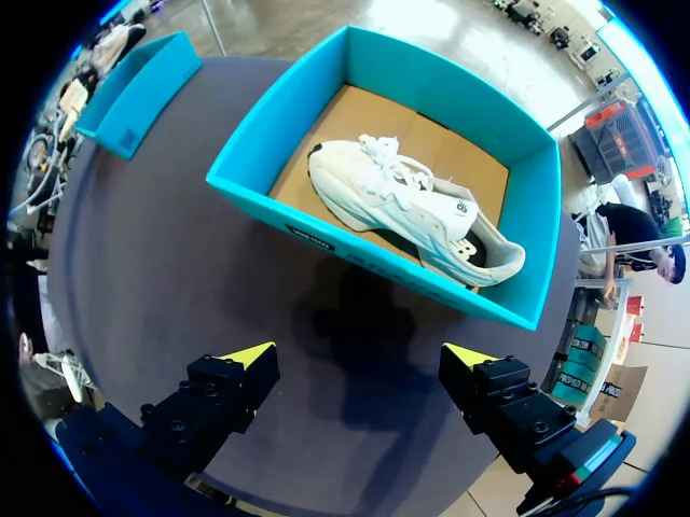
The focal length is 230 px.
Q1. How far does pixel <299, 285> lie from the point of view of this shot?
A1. Looks like 30 cm.

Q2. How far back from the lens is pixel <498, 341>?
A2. Maybe 33 cm.

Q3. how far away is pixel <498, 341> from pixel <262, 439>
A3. They're about 45 cm apart.

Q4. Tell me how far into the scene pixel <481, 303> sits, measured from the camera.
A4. Depth: 19 cm.

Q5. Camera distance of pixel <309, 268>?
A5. It's roughly 31 cm from the lens.

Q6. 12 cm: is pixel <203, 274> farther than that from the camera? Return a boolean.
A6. True

